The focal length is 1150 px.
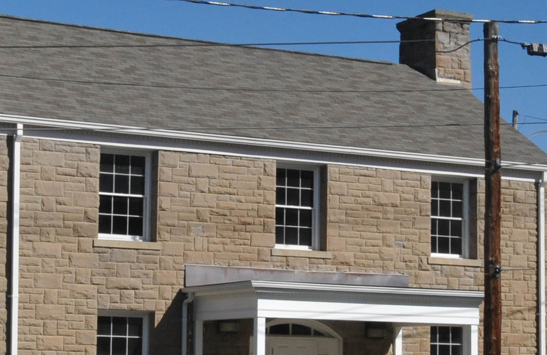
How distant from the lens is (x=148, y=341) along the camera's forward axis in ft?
68.8

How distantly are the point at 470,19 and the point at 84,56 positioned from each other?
10.1 metres

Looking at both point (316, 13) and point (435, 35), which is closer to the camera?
point (316, 13)

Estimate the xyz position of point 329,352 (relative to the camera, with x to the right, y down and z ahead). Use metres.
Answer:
(1.10, 3.44, 22.71)

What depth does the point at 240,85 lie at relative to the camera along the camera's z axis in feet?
80.9

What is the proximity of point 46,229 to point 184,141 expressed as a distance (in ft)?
10.2

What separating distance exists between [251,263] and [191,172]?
2097mm

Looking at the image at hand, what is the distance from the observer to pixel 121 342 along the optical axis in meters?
20.9

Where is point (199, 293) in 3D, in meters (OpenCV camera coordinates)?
(-1.36, 2.13, 21.03)

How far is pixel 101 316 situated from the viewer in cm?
2089

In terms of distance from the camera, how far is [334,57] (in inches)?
1099

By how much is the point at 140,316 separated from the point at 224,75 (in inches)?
244

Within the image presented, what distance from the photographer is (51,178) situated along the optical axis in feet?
66.5

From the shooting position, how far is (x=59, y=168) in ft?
66.8

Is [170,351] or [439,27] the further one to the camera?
[439,27]

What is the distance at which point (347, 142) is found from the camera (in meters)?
23.1

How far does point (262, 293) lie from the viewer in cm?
1978

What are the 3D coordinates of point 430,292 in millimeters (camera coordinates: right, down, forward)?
(2872, 2103, 21319)

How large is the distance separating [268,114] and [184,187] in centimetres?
292

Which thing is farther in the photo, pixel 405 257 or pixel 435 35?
pixel 435 35

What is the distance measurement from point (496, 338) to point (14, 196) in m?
8.47
